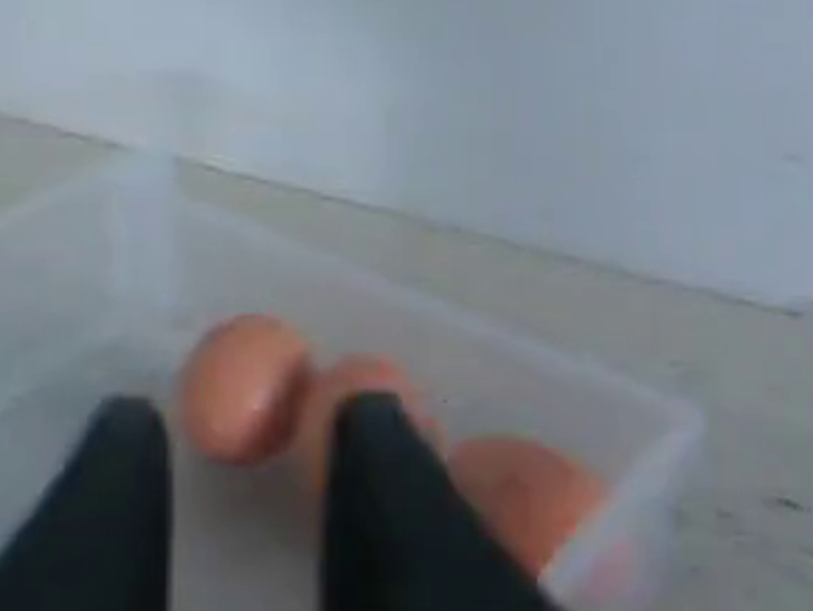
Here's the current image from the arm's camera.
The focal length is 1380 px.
Planning a pinch grasp on the brown egg @ x=246, y=375: how wide is it?
A) 8 cm
B) 2 cm
C) 4 cm
D) 17 cm
-> C) 4 cm
